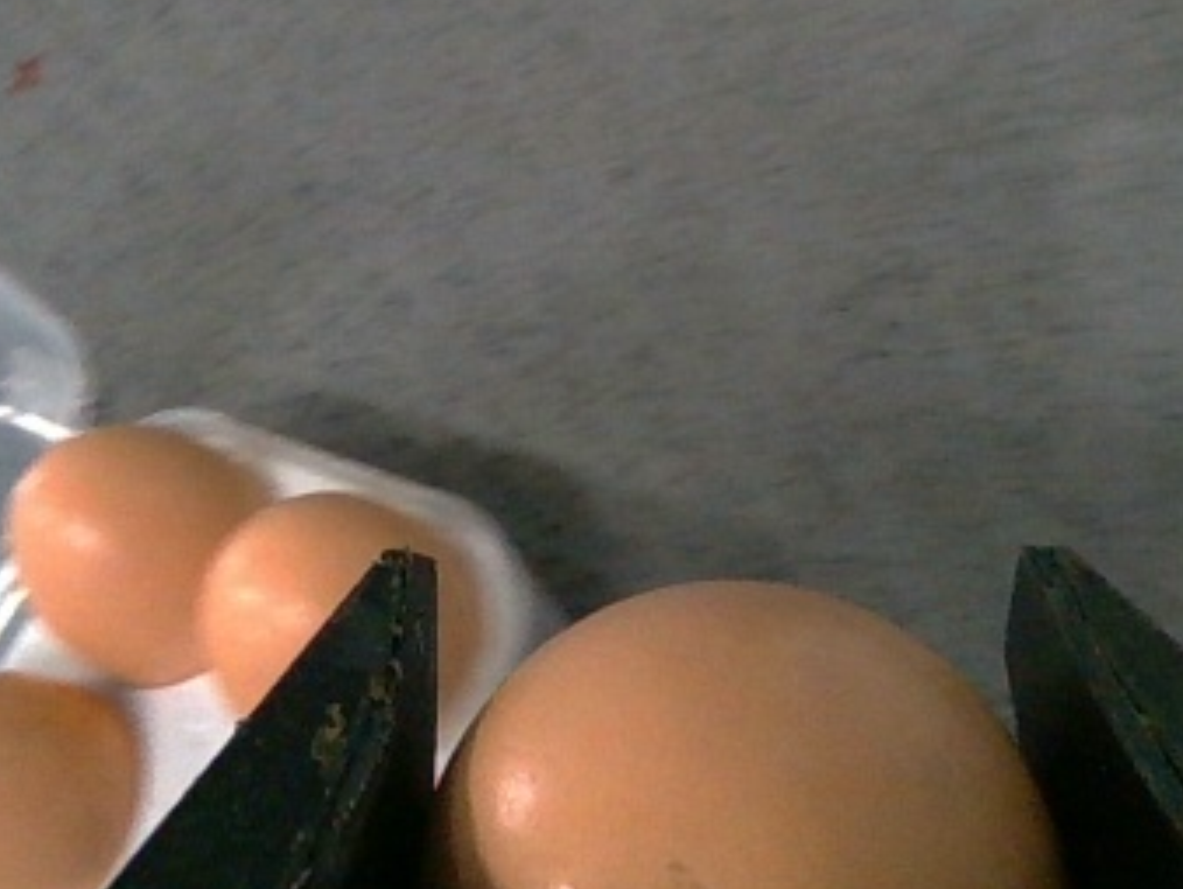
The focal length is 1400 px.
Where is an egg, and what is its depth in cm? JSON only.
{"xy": [740, 852], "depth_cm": 7.6}
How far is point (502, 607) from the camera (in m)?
0.216
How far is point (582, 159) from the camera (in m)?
0.306
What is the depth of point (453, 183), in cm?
31.9
